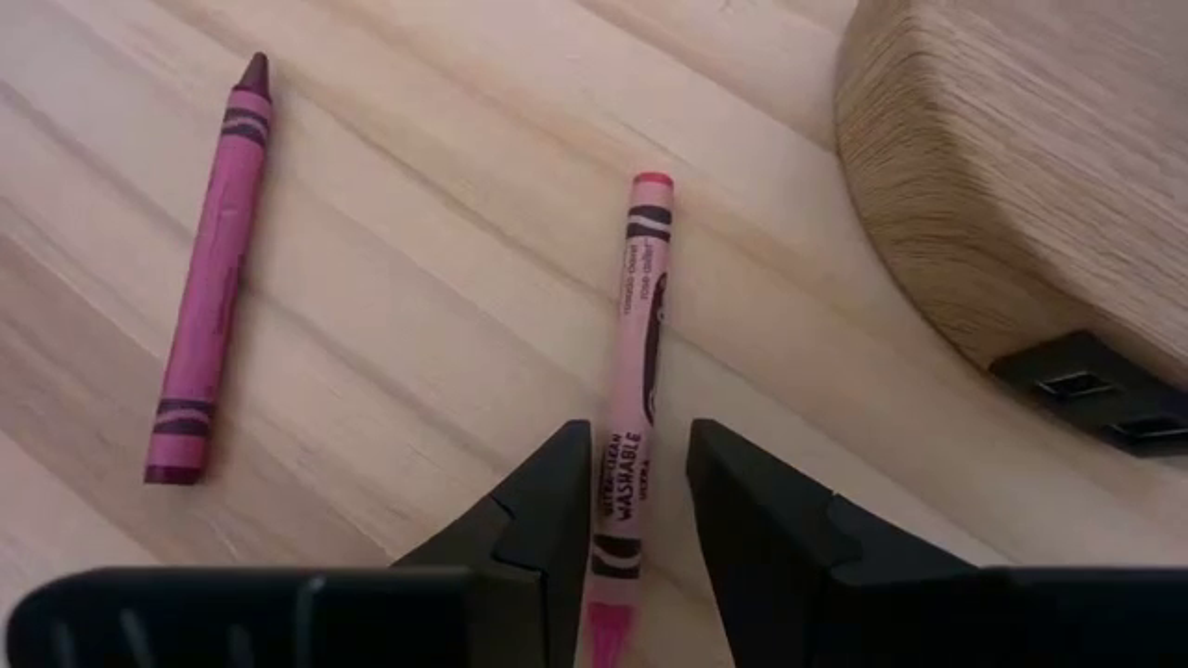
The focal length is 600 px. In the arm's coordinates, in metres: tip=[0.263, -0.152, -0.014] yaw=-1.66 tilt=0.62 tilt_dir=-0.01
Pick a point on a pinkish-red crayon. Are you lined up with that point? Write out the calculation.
Pinkish-red crayon: pixel (628, 353)
Where the gripper would land if lowered straight down: (650, 440)
Gap right in the image ≈ -0.003 m
Gap up in the image ≈ 0.015 m
Image right, in the arm's axes = (cos(yaw), sin(yaw)) = (cos(-1.66), sin(-1.66)) = (-0.089, -0.996)
Image up, in the arm's axes = (-sin(yaw), cos(yaw)) = (0.996, -0.089)
Move = gap right × image right + gap up × image up = -0.003 × (-0.089, -0.996) + 0.015 × (0.996, -0.089) = (0.015, 0.002) m
Target = tip + move = (0.263, -0.152) + (0.015, 0.002) = (0.278, -0.150) m
Length of the move = √(0.015² + 0.002²) = 0.015 m
Lined up (within 0.02 m)? 0.015 < 0.02, so yes
